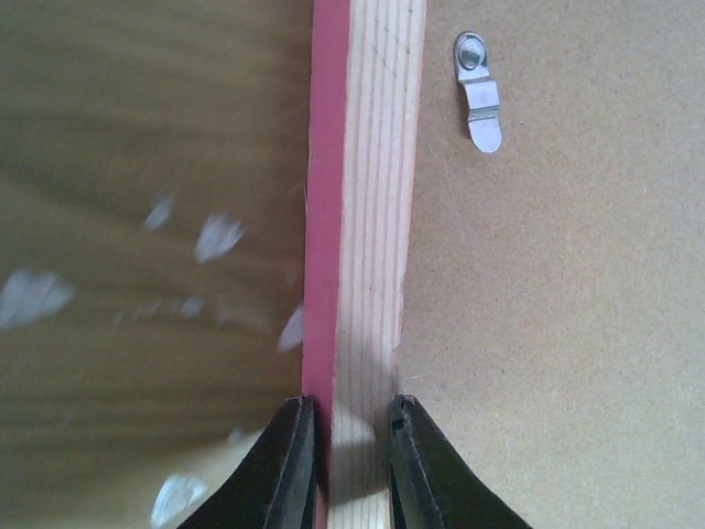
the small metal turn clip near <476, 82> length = 3 centimetres
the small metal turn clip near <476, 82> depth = 10 centimetres
